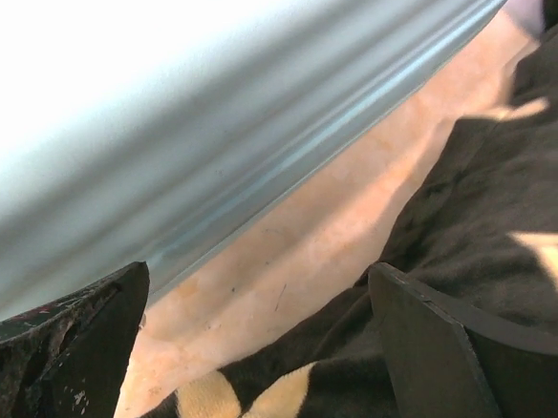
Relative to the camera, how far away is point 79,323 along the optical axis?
0.092 m

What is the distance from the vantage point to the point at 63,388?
84 millimetres

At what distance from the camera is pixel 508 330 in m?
0.081

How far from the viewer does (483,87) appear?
0.373 m

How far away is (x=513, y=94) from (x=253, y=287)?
0.303 m

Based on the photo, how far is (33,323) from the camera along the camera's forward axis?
0.082m

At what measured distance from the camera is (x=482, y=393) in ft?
0.245

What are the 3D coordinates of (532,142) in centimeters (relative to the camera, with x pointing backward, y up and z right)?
(-24.6, 4.3, 16.5)

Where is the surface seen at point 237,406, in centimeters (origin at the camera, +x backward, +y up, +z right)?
(-21.9, -11.8, -2.5)

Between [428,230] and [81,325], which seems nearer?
[81,325]

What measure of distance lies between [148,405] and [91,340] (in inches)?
8.62

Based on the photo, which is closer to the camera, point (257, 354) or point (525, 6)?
point (257, 354)

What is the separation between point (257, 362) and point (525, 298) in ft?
0.509

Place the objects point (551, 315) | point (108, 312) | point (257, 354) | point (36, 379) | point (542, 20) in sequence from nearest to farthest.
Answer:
point (36, 379) < point (108, 312) < point (551, 315) < point (257, 354) < point (542, 20)

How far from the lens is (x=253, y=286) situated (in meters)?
0.307

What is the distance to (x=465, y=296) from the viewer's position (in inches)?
7.09

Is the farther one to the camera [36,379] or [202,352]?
[202,352]

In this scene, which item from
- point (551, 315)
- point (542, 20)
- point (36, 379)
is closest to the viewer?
point (36, 379)

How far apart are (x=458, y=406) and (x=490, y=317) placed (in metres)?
0.023

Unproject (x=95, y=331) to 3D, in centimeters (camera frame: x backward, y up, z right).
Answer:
(-10.0, -3.4, -5.0)

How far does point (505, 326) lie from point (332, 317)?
6.50 inches

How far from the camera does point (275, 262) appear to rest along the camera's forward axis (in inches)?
12.35

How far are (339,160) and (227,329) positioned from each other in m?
0.176
